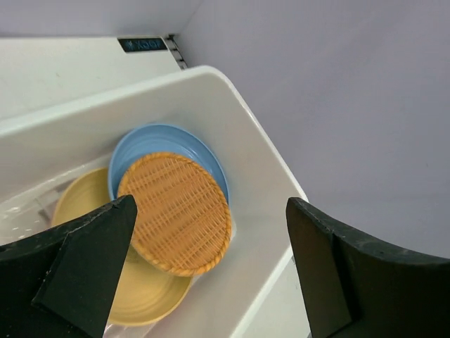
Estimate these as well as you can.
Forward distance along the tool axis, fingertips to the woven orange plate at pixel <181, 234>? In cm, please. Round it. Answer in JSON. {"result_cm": 8}
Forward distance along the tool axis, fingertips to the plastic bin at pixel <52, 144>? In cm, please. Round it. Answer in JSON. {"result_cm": 11}
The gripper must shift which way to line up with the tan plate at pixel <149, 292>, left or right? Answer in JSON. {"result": "left"}
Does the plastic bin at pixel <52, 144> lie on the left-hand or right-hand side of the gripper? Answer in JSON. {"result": "left"}
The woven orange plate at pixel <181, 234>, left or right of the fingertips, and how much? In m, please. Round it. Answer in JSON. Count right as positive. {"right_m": -0.04}
